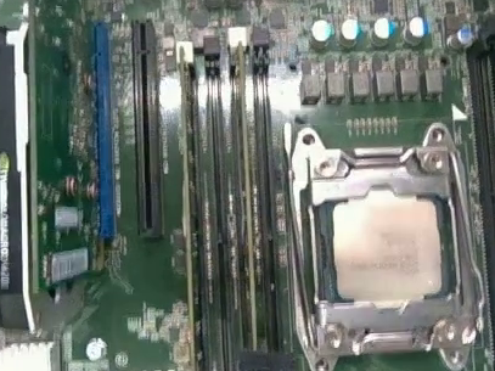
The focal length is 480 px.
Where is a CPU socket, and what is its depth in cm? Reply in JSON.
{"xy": [387, 276], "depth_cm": 19.5}
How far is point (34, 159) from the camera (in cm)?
13.4
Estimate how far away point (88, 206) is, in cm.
17.6
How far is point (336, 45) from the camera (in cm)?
20.9
